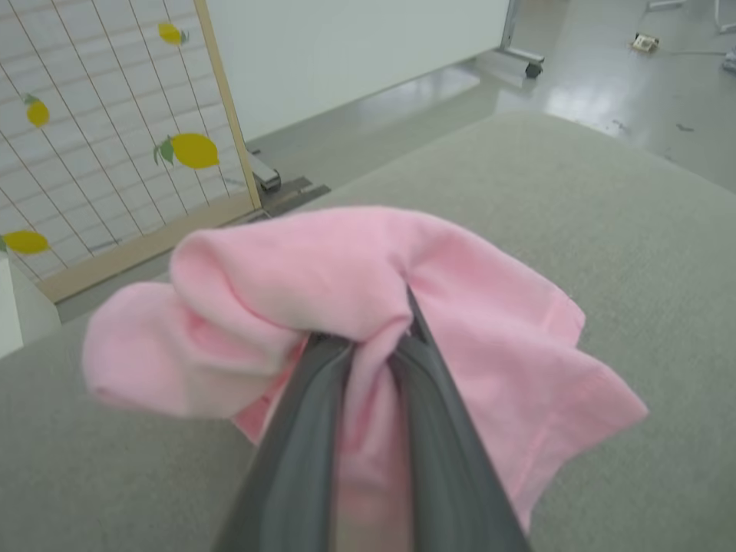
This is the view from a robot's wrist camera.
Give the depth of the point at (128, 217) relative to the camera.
Roughly 28.1 in
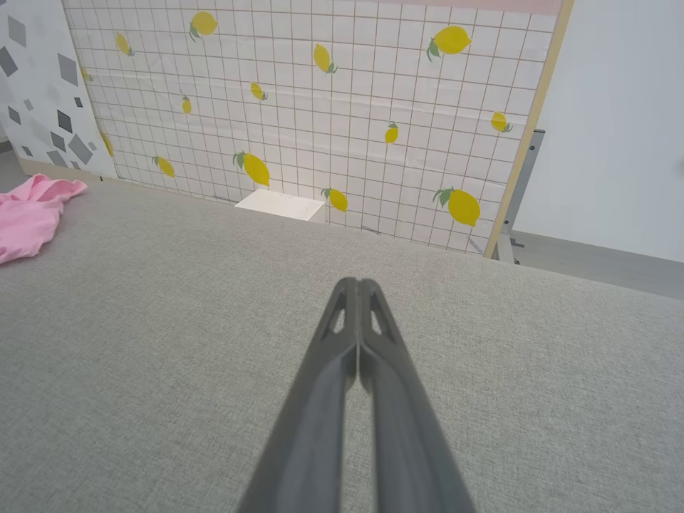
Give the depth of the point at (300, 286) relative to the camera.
Roughly 13.2 in
